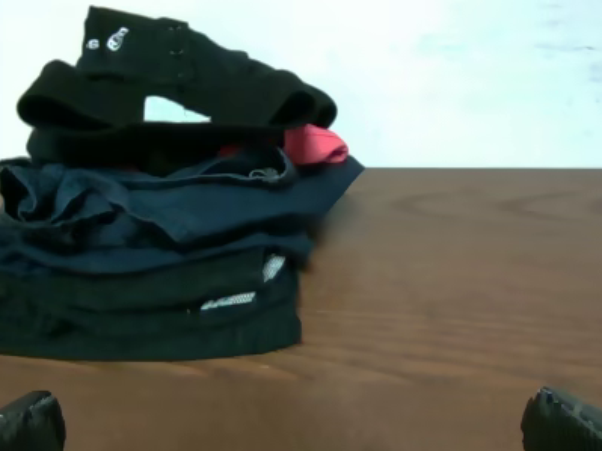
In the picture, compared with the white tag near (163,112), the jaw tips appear lower.
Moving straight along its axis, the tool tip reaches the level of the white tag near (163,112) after 28.3cm.
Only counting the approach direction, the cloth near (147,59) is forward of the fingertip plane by 36.8cm.
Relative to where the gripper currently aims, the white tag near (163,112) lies 9.5cm left and 0.2cm up.
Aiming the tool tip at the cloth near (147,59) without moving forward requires 12.7cm left and 2.9cm up.
